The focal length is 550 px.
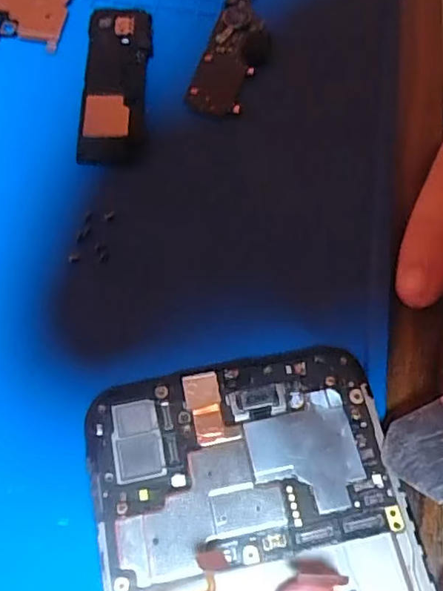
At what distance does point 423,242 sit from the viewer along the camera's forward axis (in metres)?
0.156

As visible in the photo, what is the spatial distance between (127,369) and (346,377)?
0.057m

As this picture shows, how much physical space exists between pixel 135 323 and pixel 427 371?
0.264ft

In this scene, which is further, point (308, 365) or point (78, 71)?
point (78, 71)

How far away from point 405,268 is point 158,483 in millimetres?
89

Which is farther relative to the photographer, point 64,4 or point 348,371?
point 64,4

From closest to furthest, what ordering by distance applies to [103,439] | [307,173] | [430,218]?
[103,439] → [430,218] → [307,173]

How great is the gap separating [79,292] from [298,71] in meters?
0.113

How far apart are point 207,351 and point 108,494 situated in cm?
4.4

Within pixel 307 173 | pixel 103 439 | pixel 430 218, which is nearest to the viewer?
pixel 103 439

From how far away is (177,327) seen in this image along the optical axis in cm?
15.3

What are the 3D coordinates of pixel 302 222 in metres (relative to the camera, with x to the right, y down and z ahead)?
(0.025, -0.023, 0.172)

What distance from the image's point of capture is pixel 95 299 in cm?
15.3

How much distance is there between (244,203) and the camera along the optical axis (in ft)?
0.568

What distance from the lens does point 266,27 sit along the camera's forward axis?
0.648 ft

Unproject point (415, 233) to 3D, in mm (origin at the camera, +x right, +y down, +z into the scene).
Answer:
(55, -18, 158)

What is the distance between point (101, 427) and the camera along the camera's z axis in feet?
0.440

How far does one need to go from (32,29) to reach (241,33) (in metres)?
0.075

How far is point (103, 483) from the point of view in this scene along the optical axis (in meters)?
0.128

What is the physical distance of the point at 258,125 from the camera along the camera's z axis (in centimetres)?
18.3

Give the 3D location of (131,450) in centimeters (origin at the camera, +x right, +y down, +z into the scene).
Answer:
(-2.2, 3.7, 13.3)

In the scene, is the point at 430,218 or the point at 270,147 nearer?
the point at 430,218

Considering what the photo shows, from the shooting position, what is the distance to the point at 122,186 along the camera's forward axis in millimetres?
169
